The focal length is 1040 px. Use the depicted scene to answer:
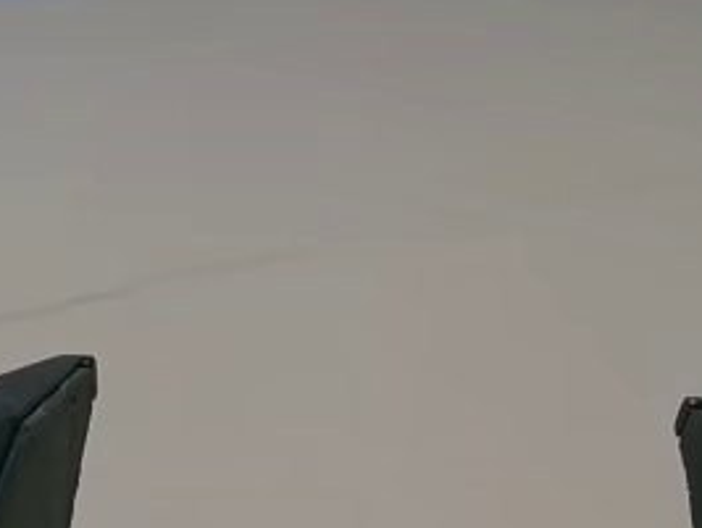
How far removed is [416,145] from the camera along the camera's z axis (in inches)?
20.70

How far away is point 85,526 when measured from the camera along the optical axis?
1.013ft

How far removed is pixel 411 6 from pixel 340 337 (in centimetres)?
40.3

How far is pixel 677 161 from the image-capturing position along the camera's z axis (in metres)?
0.472

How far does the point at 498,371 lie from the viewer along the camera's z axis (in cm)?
35.1

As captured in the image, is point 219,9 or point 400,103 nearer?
point 400,103

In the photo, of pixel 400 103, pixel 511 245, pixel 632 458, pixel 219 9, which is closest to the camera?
pixel 632 458

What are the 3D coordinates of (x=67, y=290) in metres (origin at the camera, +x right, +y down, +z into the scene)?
(-0.122, 0.011, 0.441)

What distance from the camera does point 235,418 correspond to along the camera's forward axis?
13.67 inches

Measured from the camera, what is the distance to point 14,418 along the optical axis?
99 millimetres

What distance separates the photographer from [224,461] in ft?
1.076

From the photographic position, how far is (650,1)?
670 millimetres

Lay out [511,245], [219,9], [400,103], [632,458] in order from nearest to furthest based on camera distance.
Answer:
[632,458] → [511,245] → [400,103] → [219,9]

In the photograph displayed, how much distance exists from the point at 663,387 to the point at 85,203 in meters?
0.306

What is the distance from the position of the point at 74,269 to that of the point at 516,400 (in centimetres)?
21.8

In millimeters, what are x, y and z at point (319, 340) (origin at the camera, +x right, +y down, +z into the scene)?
(-12, 28, 383)

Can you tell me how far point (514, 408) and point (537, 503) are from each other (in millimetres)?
45

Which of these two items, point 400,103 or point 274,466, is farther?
point 400,103

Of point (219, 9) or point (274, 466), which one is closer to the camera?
point (274, 466)

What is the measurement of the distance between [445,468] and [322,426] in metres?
0.047

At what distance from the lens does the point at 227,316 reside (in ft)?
1.329

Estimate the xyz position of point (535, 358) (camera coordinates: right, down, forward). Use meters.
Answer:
(0.062, 0.033, 0.355)

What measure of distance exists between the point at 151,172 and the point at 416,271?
18.6 cm
